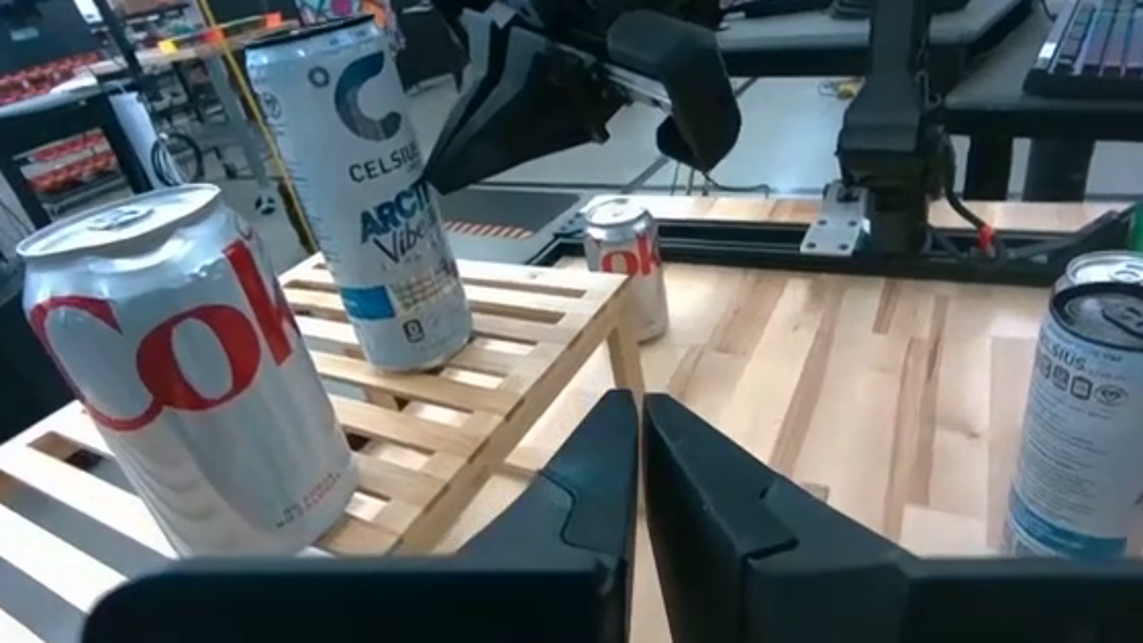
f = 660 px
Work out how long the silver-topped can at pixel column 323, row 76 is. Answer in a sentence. The length of the silver-topped can at pixel column 323, row 76 is about 6.1 inches.
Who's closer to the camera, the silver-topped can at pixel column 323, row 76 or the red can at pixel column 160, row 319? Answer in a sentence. In this photo, of the silver-topped can at pixel column 323, row 76 and the red can at pixel column 160, row 319, the one closer to the camera is the red can.
